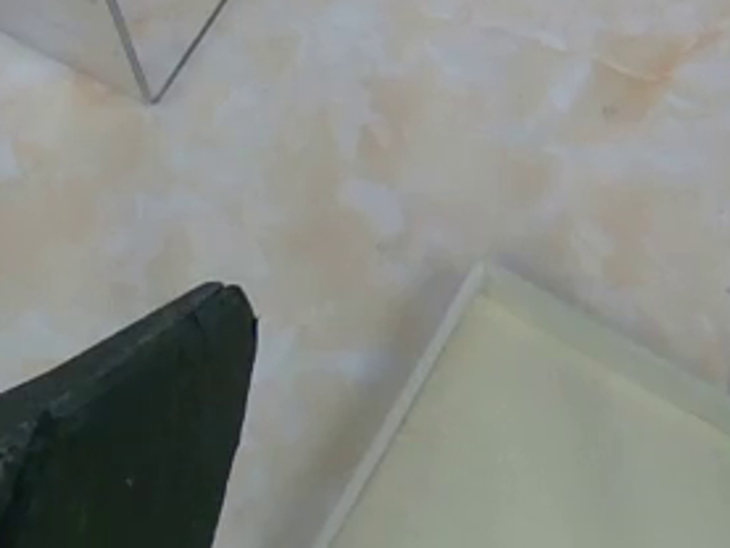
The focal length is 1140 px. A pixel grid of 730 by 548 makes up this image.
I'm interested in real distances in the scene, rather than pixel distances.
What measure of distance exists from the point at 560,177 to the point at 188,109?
13.5 centimetres

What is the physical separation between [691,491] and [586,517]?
0.038m

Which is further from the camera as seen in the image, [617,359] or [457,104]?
[457,104]

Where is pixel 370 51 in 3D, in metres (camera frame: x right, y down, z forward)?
(0.003, -0.083, 0.424)

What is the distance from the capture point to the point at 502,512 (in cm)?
38.2

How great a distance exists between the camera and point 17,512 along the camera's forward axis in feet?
0.312

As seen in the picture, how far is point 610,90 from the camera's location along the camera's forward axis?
1.388 ft

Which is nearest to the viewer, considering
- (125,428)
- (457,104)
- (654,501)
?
(125,428)

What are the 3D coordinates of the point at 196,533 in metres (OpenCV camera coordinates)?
(-0.018, 0.029, 0.136)

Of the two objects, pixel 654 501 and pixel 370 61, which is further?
pixel 370 61

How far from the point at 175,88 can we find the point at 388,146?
78 mm

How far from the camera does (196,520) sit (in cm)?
13.6

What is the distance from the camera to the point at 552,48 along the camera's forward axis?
427mm

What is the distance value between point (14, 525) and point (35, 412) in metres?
0.013

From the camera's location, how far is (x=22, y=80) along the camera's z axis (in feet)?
1.371

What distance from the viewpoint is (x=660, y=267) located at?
407 mm

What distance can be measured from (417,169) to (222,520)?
0.134m

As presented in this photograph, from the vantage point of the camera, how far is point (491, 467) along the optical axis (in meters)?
0.386

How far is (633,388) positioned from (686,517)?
47 millimetres

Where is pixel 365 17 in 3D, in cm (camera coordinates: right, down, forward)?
(0.1, -9.6, 42.8)

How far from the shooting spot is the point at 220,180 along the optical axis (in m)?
0.411

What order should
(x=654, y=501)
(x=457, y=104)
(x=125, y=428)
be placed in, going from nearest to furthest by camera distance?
(x=125, y=428) → (x=654, y=501) → (x=457, y=104)
